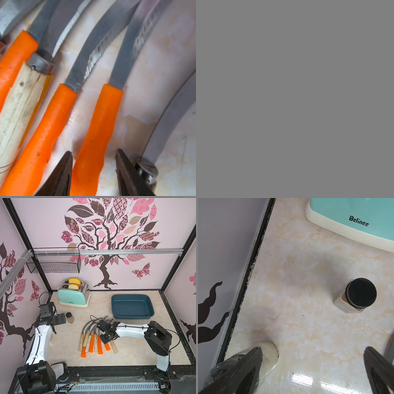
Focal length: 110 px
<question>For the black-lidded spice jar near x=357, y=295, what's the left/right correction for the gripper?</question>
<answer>right 66 mm</answer>
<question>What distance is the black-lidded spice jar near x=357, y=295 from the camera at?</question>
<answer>160 mm</answer>
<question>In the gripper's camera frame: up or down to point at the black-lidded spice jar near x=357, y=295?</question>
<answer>up</answer>
